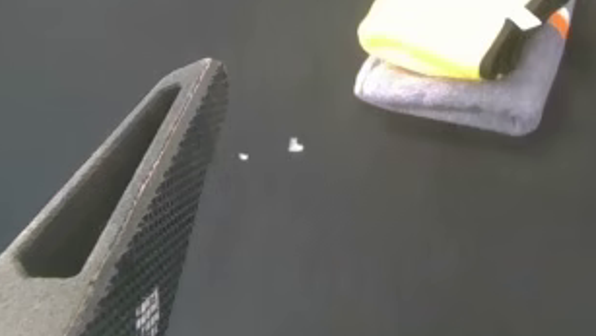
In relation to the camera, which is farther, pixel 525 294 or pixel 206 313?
pixel 206 313

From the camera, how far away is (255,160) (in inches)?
22.34

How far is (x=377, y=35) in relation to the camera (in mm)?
510

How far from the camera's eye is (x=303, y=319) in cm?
45.1

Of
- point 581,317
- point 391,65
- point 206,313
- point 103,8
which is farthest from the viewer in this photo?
point 103,8

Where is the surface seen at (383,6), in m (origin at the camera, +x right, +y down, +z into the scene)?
(0.072, -0.136, 0.522)

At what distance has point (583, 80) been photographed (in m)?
0.504

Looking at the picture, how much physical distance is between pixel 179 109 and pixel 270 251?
392 millimetres

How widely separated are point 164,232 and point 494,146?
43.0 centimetres

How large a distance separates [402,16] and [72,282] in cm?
45.4

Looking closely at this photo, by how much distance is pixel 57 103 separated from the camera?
715mm

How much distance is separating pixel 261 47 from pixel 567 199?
0.363m

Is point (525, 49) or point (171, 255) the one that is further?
point (525, 49)

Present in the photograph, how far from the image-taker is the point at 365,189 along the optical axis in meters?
0.507

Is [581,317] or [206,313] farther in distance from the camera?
[206,313]

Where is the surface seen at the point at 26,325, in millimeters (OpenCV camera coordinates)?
(-31, 18, 82)

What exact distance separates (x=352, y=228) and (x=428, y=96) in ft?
0.398

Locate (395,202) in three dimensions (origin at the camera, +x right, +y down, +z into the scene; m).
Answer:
(0.076, 0.027, 0.489)

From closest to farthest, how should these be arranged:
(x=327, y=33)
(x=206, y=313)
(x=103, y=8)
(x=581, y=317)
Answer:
(x=581, y=317), (x=206, y=313), (x=327, y=33), (x=103, y=8)

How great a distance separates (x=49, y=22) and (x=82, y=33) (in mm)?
70

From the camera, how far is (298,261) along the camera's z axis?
48.4 cm

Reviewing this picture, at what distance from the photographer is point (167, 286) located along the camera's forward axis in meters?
0.104

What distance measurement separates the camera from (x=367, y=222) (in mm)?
485
